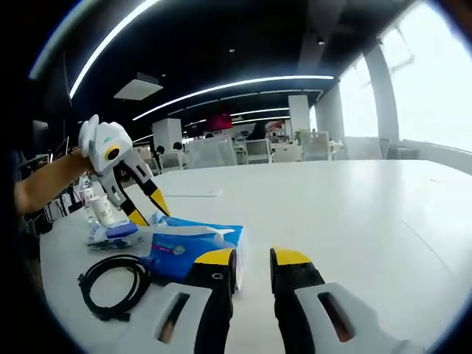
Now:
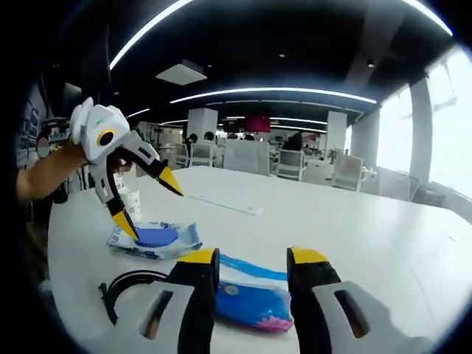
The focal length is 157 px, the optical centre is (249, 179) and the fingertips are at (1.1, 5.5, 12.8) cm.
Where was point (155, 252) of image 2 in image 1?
[123, 239]
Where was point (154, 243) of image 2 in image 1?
[122, 233]
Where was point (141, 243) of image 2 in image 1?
[111, 235]
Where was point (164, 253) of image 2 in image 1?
[129, 239]
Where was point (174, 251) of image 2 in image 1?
[138, 236]
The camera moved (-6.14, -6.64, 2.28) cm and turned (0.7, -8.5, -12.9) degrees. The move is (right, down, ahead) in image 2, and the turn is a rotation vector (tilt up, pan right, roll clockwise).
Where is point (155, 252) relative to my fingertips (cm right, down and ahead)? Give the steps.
Same point in image 1: (123, 239)
Lens distortion: too large to triangulate
Estimated depth ≈ 22.0 cm
Right of the camera ≈ -16.6 cm
Down from the camera ≈ 12.9 cm
Offset = (right, down, depth) − fingertips = (-16.6, 12.9, 22.0) − (1.1, 5.5, 12.8) = (-17.7, 7.4, 9.2) cm
Between the fingers? no
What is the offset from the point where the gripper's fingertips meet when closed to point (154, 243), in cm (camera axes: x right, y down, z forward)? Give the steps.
Same point in image 1: (122, 233)
Lens distortion: too large to triangulate
Estimated depth ≈ 24.7 cm
Right of the camera ≈ -18.6 cm
Down from the camera ≈ 12.3 cm
Offset = (right, down, depth) − fingertips = (-18.6, 12.3, 24.7) − (1.1, 5.5, 12.8) = (-19.7, 6.8, 11.9) cm
Between the fingers? no
